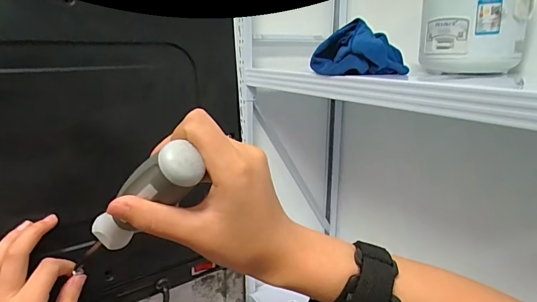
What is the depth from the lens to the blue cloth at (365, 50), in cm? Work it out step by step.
Edges: (309, 67), (406, 66)
Actual size across the line of sight ≈ 21.6 cm
Size in pixels = √((406 - 309)² + (67 - 66)²) = 97 px
Focal length ≈ 370 px
Distance from the camera = focal length · actual size / size in pixels = 370 · 21.6 / 97 = 82.4 cm
